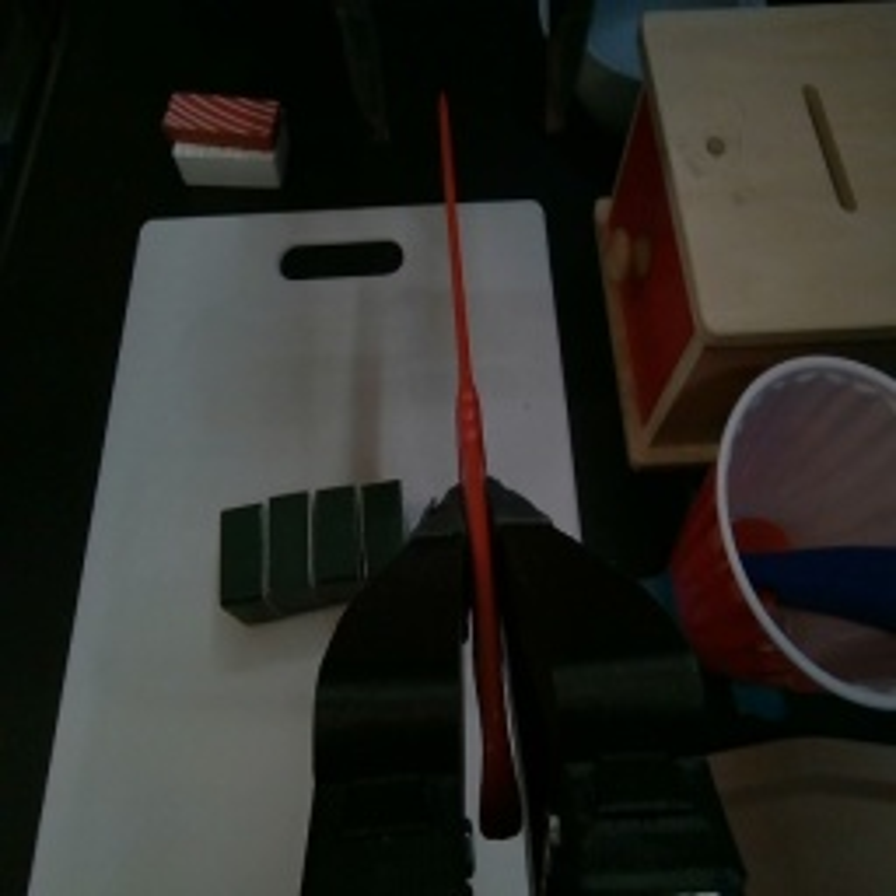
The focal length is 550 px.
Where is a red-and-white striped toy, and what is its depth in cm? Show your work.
Pixel: (222, 131)
Edges: (169, 140), (278, 140)
Apparent size = 278 − 169 = 109 px
Actual size ≈ 7.8 cm
Depth = focal length × actual size ÷ apparent size = 550 × 7.8 ÷ 109 = 39.4 cm
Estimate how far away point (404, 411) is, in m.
0.338
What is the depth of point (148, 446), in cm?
32.8
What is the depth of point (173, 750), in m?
0.273
